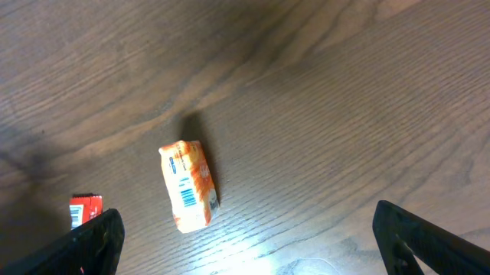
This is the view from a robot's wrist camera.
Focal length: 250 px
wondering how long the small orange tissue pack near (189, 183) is approx. 7.5 cm
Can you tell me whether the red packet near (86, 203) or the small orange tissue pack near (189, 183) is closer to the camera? the small orange tissue pack
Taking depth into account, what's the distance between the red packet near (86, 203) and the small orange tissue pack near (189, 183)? approx. 14.4 cm
